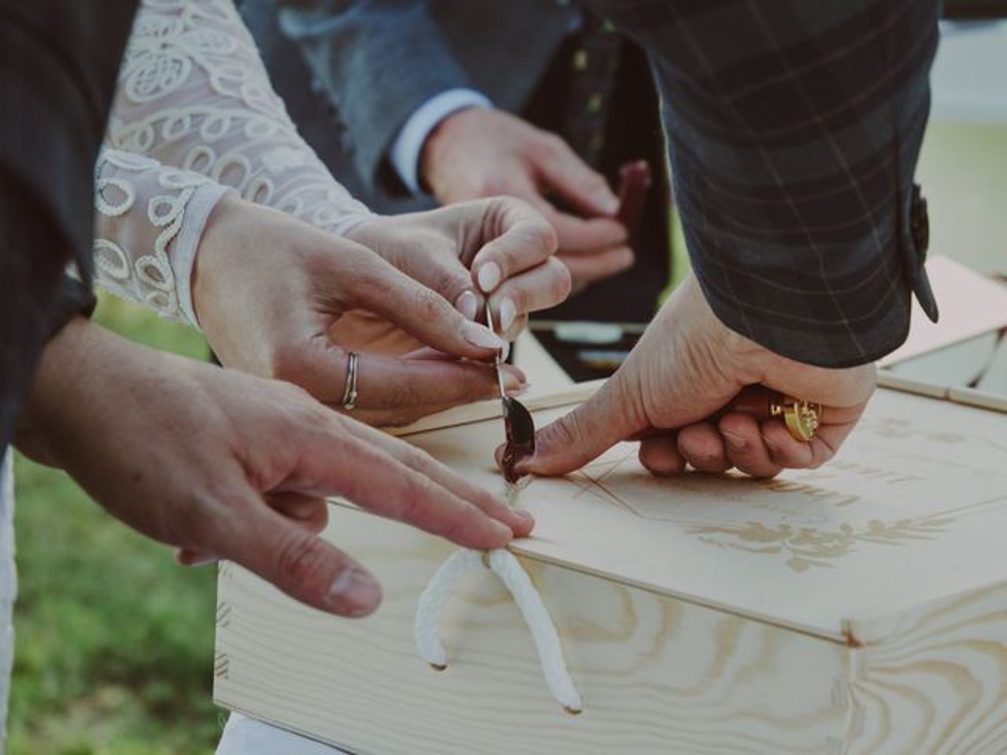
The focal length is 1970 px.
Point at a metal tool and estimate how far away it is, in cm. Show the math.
Pixel: (512, 423)
Edge pixels: (488, 302), (512, 500)
Apparent size = sqrt((512 - 488)**2 + (500 - 302)**2) = 199 px
Physical size ~ 7.5 cm
Depth = focal length * physical size / apparent size = 1970 * 7.5 / 199 = 74.2 cm
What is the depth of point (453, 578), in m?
0.670
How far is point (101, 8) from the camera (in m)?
0.506
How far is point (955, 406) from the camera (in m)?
0.827
